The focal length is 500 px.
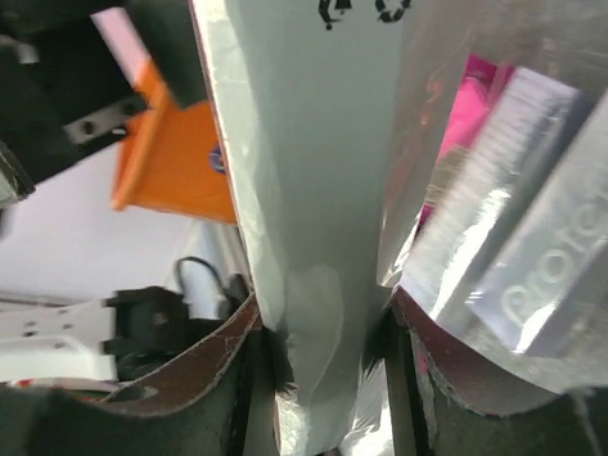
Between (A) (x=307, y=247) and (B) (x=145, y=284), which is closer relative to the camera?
(A) (x=307, y=247)

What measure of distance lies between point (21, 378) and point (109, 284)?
1.331 ft

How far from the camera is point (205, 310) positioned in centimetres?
70.0

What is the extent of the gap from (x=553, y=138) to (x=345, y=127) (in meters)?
0.224

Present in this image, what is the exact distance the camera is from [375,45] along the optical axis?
0.060 m

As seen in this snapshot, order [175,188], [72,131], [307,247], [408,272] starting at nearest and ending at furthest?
[307,247]
[72,131]
[408,272]
[175,188]

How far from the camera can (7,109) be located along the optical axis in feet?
0.634

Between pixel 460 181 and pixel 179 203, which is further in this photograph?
pixel 179 203

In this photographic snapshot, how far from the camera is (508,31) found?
0.337 m

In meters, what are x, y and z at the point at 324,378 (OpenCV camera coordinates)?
(0.005, 0.037, 0.123)

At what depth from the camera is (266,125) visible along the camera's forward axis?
0.218 ft

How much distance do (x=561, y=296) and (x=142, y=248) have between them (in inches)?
28.08

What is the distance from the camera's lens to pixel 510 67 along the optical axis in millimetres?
288

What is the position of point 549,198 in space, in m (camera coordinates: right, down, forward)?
(0.124, -0.015, 0.244)

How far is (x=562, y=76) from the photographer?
0.961ft

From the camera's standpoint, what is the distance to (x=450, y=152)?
1.036 ft

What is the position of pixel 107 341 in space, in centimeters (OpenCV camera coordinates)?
(-17.2, 9.9, 45.4)

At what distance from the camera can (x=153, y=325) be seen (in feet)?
1.559

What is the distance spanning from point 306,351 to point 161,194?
0.397 metres

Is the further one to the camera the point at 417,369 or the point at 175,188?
the point at 175,188

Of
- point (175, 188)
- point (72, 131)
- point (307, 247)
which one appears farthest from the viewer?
point (175, 188)

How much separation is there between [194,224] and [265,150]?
30.16 inches

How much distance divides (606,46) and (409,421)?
0.271 metres
